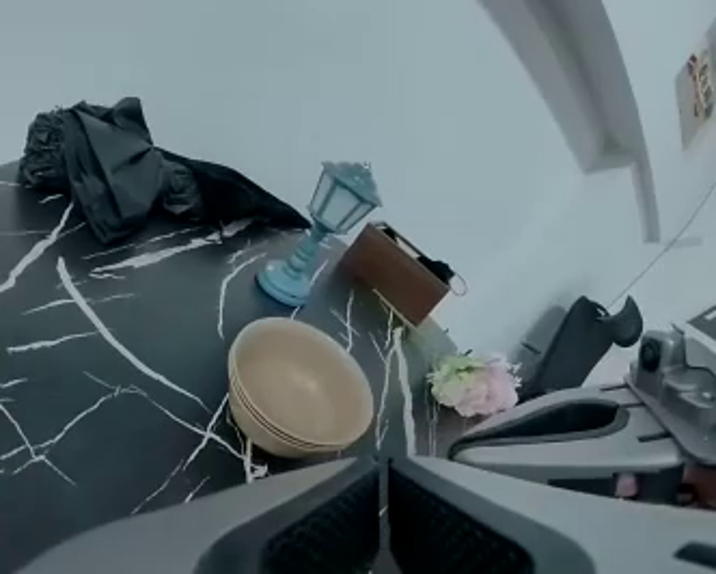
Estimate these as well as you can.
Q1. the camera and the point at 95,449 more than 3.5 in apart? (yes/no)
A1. yes

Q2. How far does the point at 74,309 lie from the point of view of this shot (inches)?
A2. roughly 8.1 in

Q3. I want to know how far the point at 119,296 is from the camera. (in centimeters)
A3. roughly 24.5 cm

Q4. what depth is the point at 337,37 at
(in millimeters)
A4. roughly 515 mm

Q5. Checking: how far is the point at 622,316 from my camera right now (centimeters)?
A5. roughly 109.0 cm

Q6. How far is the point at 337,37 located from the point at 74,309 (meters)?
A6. roughly 0.591 m

